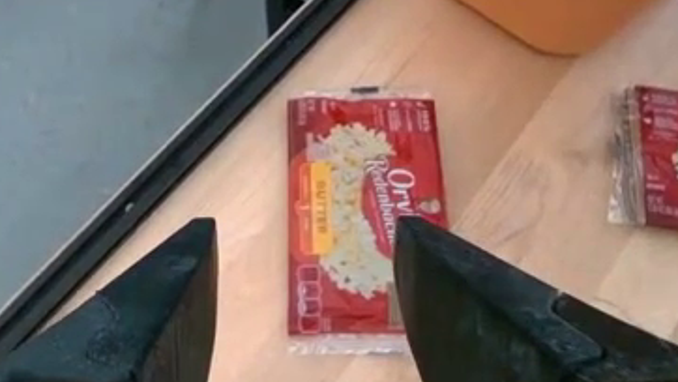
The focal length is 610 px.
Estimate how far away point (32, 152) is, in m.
1.37
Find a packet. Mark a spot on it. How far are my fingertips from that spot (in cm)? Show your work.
Where the fingertips would meet: at (317, 245), depth ≈ 11.0 cm
Packet: at (366, 178), depth ≈ 39.9 cm
Forward = object depth - fingertip depth = 39.9 - 11.0 = 28.9 cm
Right of the fingertips ≈ 5.9 cm
Down from the fingertips ≈ 0.7 cm
Total distance = sqrt(forward^2 + right^2 + down^2) = sqrt(28.9^2 + 5.9^2 + 0.7^2) = 29.5 cm
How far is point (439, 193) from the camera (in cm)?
39.5
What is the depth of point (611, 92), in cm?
43.6
